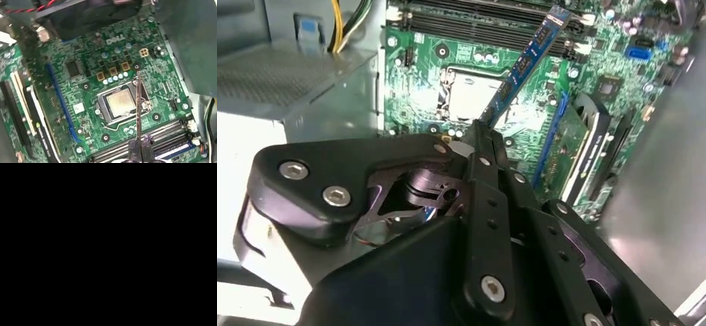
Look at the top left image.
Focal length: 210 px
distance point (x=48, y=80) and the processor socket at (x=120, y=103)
They're about 9.8 centimetres apart.

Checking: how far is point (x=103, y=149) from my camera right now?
Looks like 29.2 centimetres.

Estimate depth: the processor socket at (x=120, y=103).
I'd say 28.5 centimetres.

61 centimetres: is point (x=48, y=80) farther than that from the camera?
nope

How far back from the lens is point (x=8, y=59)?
29.6 centimetres.

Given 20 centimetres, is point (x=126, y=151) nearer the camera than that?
nope

